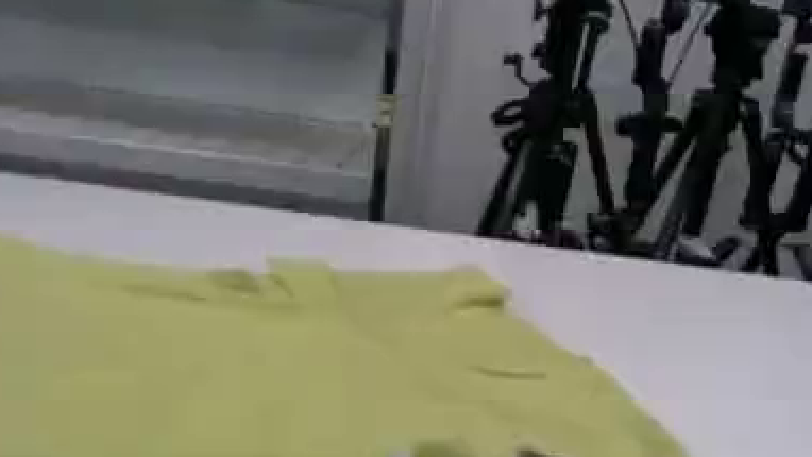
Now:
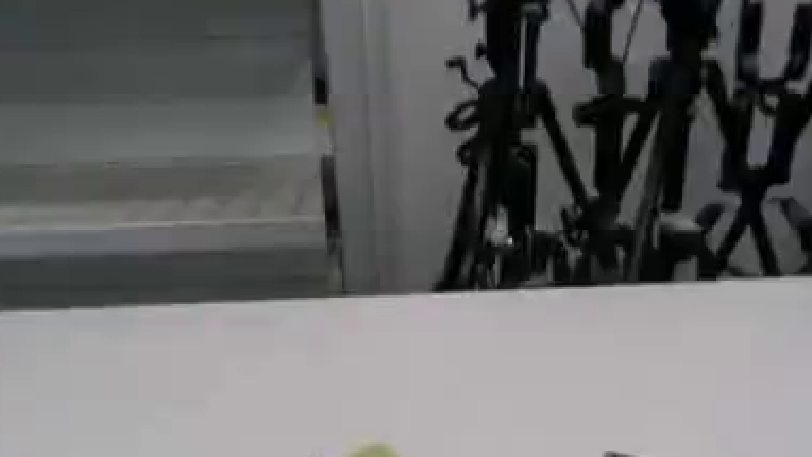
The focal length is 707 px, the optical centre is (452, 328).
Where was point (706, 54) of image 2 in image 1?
[747, 92]
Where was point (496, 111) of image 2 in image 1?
[543, 109]
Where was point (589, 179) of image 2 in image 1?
[620, 190]
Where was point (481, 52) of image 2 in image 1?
[538, 53]
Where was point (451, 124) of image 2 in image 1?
[497, 119]
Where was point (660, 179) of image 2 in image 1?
[684, 205]
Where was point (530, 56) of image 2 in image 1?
[586, 61]
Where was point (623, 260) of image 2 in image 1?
hidden
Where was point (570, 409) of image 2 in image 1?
[593, 339]
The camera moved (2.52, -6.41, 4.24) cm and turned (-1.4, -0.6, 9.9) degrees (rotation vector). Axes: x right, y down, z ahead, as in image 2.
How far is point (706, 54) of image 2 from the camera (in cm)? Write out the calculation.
In image 1: (747, 92)
Lens distortion: small
Without the rotation = (747, 92) rotated by (1.4, 0.6, -9.9) degrees = (711, 23)
Shift in y = 23 - 54 = -31 px
Pixels from centre = 23 - 328 = -305 px
Depth = (focal length * move down - pixels from centre * move ahead) / shift = (707 * (-6.41) - (-305) * 4.24) / (-31) = (-4531.87 - (-1293.2)) / (-31) = -3238.67 / (-31) = 104.5 cm
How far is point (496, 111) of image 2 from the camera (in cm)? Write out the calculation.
In image 1: (543, 109)
Lens distortion: small
Without the rotation = (543, 109) rotated by (1.4, 0.6, -9.9) degrees = (510, 77)
Shift in y = 77 - 111 = -34 px
Pixels from centre = 77 - 328 = -251 px
Depth = (focal length * move down - pixels from centre * move ahead) / shift = (707 * (-6.41) - (-251) * 4.24) / (-34) = (-4531.87 - (-1064.24)) / (-34) = -3467.63 / (-34) = 102.0 cm
